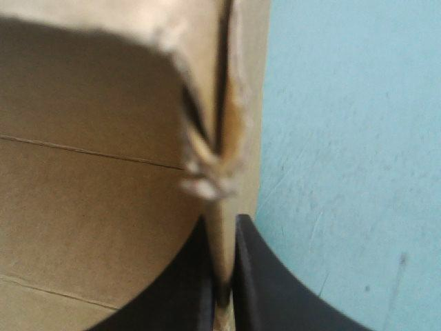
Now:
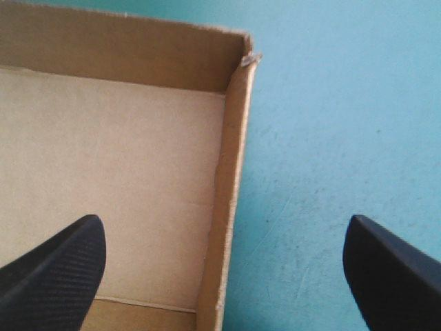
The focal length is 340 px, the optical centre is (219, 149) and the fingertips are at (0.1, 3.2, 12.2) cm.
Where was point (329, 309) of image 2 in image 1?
[343, 249]
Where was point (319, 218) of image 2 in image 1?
[332, 167]
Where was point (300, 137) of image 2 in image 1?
[314, 97]
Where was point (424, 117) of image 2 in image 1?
[428, 84]
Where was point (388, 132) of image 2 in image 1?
[396, 95]
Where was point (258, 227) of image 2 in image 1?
[274, 173]
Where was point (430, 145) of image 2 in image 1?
[435, 106]
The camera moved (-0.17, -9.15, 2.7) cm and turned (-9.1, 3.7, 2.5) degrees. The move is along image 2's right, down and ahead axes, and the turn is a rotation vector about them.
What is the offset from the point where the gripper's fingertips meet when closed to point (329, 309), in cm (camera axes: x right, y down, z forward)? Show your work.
Same point in image 1: (343, 249)
Lens distortion: small
Without the rotation = (343, 249) rotated by (9.1, -3.7, -2.5) degrees = (318, 186)
Disparity in y = 186 − 309 = -123 px
Pixels from centre = 186 − 149 = 37 px
Depth = (focal length × move down − pixels from centre × move ahead) ÷ disparity = (340 × (-9.15) − 37 × 2.7) ÷ (-123) = (-3111 − 99.9) ÷ (-123) = -3210.9 ÷ (-123) = 26.1 cm
Right of the camera ≈ 8.3 cm
Down from the camera ≈ 12.1 cm
From the fingertips = (right, down, depth) − fingertips = (8.3, 12.1, 26.1) − (0.1, 3.2, 12.2) = (8.2, 8.9, 13.9) cm
Between the fingers? no
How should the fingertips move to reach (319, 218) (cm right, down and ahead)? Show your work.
Same point in image 1: (332, 167)
Lens distortion: small
Without the rotation = (332, 167) rotated by (9.1, -3.7, -2.5) degrees = (308, 109)
Disparity in y = 109 − 218 = -109 px
Pixels from centre = 109 − 149 = -40 px
Depth = (focal length × move down − pixels from centre × move ahead) ÷ disparity = (340 × (-9.15) − (-40) × 2.7) ÷ (-109) = (-3111 − (-108)) ÷ (-109) = -3003 ÷ (-109) = 27.6 cm
Right of the camera = (x − centre x) × depth ÷ focal length = (319 − 219) × 27.6 ÷ 340 = 8.1 cm
Down from the camera = (y − centre y) × depth ÷ focal length = (218 − 149) × 27.6 ÷ 340 = 5.6 cm
From the fingertips = (right, down, depth) − fingertips = (8.1, 5.6, 27.6) − (0.1, 3.2, 12.2) = (8.0, 2.4, 15.4) cm
Between the fingers? no
